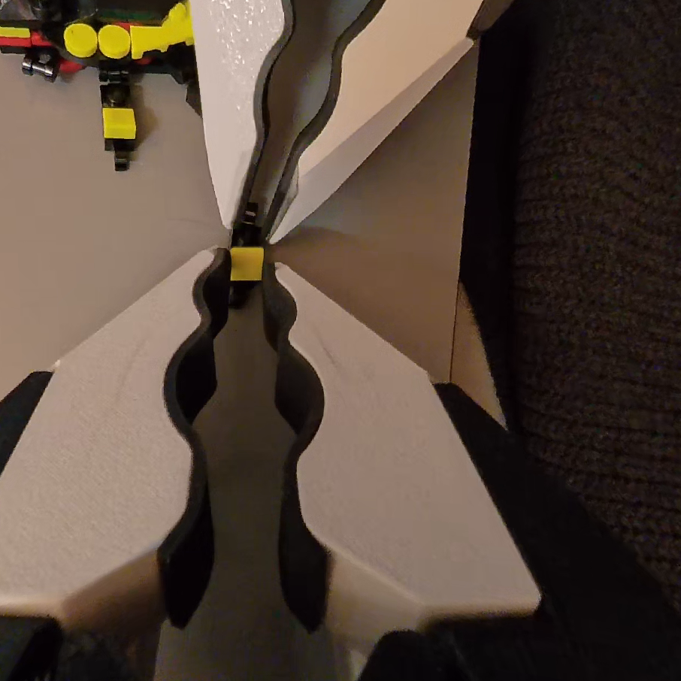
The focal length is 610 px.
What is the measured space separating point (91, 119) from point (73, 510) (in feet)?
0.408

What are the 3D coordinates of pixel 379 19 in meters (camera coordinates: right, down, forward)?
(0.007, -0.066, 0.124)

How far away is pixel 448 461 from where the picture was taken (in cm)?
8.5

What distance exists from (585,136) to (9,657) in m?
0.182

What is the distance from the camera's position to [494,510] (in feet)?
0.257

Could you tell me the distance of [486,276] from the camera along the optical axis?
19.5 cm

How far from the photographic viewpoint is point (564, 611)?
0.069 metres

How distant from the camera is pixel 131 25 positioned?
145mm

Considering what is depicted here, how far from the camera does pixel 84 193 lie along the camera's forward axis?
0.152 metres

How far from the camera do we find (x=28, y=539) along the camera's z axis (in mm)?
67

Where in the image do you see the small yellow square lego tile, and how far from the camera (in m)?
(246, 264), 0.155 m

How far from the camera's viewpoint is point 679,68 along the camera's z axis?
185 millimetres

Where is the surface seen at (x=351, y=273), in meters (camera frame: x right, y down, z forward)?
(0.001, -0.019, 0.173)
